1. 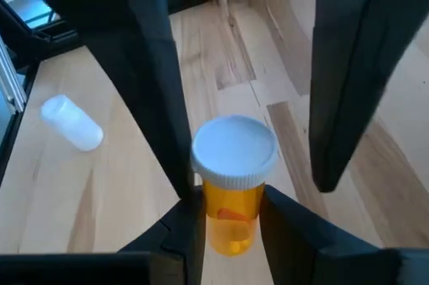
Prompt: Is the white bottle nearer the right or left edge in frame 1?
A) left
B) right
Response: A

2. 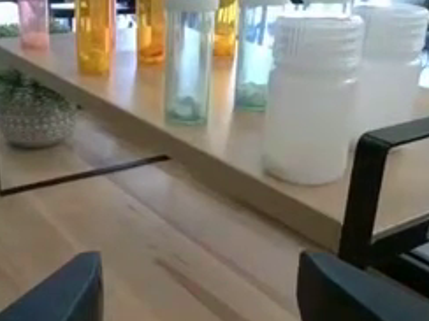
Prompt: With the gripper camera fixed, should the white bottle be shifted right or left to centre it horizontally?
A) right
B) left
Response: B

